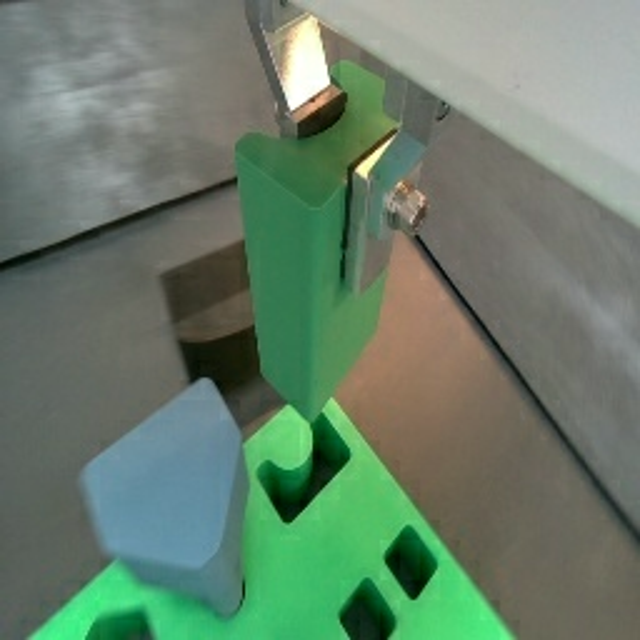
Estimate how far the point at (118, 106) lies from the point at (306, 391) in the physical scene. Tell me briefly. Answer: Just about 429 mm.
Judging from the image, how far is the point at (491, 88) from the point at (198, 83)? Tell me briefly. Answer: Roughly 503 mm.
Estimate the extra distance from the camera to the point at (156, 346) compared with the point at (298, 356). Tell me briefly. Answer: Something like 229 mm.
